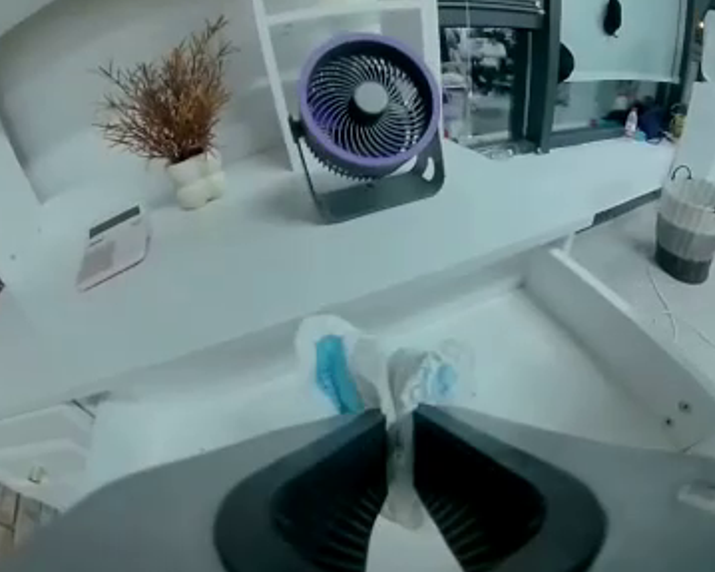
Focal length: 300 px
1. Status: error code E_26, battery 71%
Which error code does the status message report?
The error code is E_26.
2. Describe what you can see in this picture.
A gripper holds a crumpled, translucent item with blue parts over an open drawer, below a desk with a fan, a potted plant and a flat device that looks like a calculator.
3. farther from camera: the purple fan at pixel 369,120 or the surface at 530,443?
The purple fan at pixel 369,120
4. From the camera, how far is the surface at 150,409?
Approx. 303 millimetres
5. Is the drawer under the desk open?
Yes, the drawer is open.
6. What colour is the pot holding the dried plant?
The pot is white.
